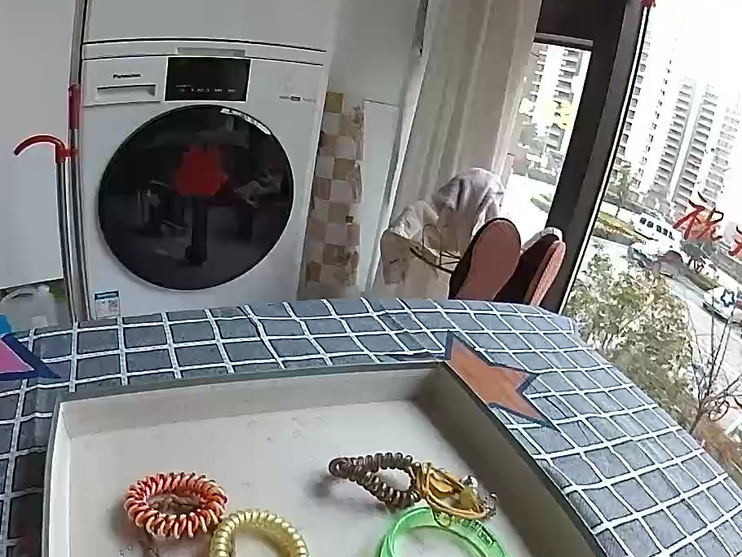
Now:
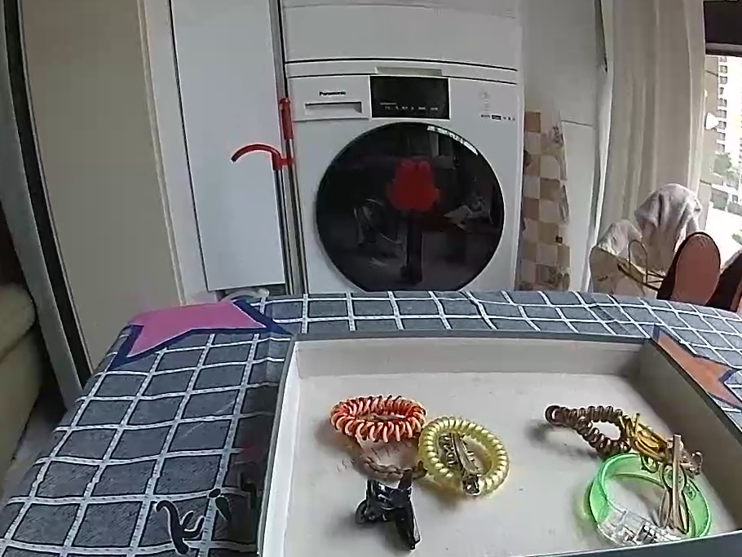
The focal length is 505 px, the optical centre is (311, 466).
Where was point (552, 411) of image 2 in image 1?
[336, 464]
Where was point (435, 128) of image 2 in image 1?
[230, 110]
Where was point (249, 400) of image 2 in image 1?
[19, 472]
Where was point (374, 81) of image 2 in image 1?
[172, 62]
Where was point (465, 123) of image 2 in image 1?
[261, 105]
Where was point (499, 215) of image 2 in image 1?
[288, 194]
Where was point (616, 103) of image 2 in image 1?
[425, 87]
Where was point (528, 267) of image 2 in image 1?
[316, 247]
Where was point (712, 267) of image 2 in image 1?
[511, 252]
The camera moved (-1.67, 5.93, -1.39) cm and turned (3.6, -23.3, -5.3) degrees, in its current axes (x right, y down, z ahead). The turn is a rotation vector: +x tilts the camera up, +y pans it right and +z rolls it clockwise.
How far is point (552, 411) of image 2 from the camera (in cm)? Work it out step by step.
In image 1: (336, 464)
Lens distortion: too large to triangulate
Depth ≈ 28.5 cm
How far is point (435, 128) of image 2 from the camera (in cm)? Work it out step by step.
In image 1: (230, 110)
Lens distortion: too large to triangulate
Depth ≈ 100.9 cm
